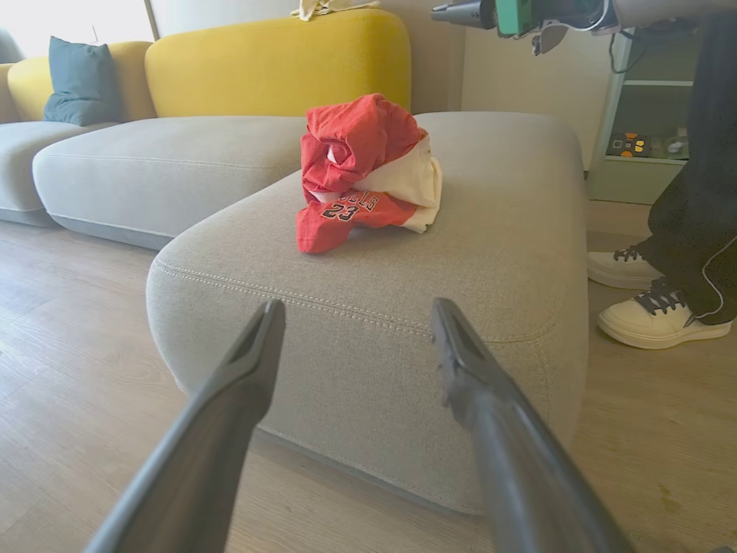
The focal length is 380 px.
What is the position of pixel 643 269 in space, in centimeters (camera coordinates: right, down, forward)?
(69.1, -1.6, 93.5)

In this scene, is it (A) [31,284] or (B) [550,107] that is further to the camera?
(B) [550,107]

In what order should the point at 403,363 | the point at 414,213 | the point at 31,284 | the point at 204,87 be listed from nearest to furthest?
the point at 403,363 < the point at 414,213 < the point at 31,284 < the point at 204,87

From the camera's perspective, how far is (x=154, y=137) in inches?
44.83

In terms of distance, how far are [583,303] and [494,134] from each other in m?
0.55

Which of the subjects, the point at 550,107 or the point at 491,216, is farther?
the point at 550,107

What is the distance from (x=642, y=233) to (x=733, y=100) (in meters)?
0.81

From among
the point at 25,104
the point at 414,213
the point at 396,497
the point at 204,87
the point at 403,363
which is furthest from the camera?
the point at 25,104

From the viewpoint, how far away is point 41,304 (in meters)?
1.04

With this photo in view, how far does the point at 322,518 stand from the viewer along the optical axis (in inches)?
21.24

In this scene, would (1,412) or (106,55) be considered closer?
(1,412)

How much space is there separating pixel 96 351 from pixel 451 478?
0.86 m

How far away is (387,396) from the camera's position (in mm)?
385

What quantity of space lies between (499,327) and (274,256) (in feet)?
0.87

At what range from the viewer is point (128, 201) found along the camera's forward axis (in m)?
1.10

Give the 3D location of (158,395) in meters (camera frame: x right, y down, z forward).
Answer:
(-0.417, 0.236, 0.751)

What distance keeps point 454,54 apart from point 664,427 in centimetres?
128.1

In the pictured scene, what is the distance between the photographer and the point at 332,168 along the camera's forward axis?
1.455ft

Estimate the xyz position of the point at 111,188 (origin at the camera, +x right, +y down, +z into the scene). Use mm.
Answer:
(-768, -263, 1109)

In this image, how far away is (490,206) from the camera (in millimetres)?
502

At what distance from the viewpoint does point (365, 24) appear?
1.14 meters

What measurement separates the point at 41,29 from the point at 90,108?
1159mm

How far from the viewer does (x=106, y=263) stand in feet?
4.02
